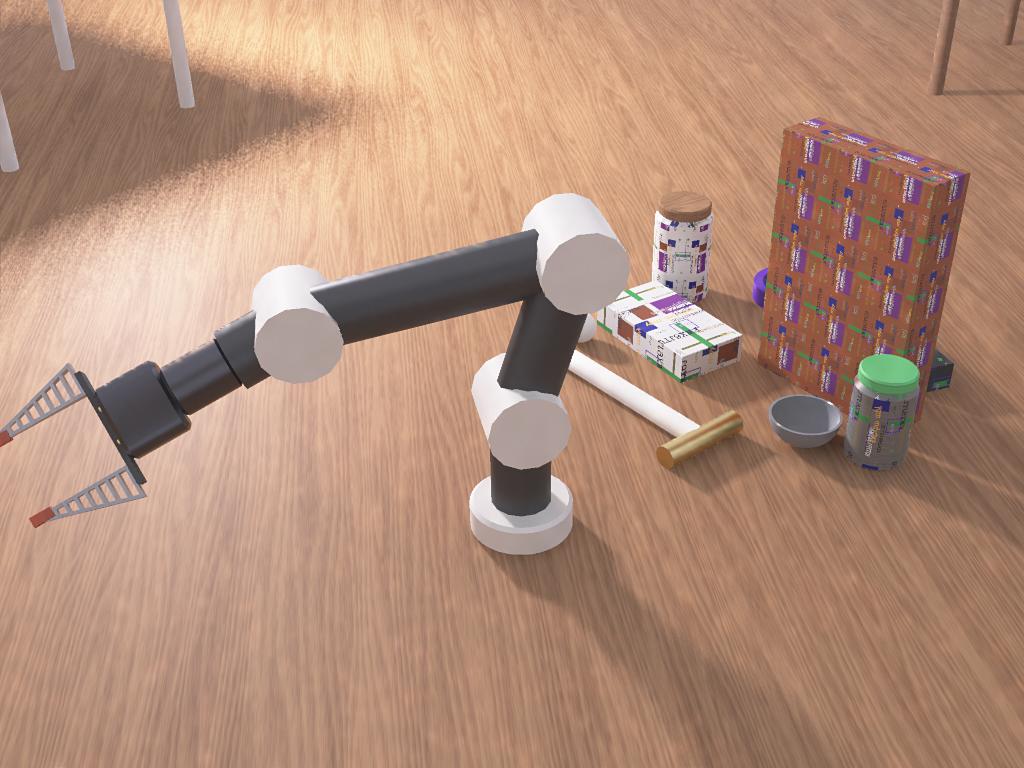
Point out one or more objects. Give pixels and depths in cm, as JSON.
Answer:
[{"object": "box", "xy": [671, 331], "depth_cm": 151.1}]

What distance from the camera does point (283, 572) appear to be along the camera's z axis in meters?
1.201

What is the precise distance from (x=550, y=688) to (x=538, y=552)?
177 millimetres

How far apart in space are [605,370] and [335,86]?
1.197m

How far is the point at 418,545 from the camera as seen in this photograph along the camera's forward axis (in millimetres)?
1233

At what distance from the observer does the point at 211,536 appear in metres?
1.249

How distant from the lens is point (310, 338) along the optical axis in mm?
1109

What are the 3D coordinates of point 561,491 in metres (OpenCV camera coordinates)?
(0.051, 0.110, 1.248)

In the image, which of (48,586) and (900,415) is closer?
(48,586)

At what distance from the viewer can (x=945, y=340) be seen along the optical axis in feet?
5.111

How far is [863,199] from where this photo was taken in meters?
1.293

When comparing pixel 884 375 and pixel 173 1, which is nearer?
pixel 884 375

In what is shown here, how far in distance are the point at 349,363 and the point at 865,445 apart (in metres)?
0.629

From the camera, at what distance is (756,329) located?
1.587 metres

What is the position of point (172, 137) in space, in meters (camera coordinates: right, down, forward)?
(-0.608, -0.441, 2.188)

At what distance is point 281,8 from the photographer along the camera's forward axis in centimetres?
287.6

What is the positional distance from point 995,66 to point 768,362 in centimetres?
131.3

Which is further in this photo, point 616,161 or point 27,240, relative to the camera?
point 616,161
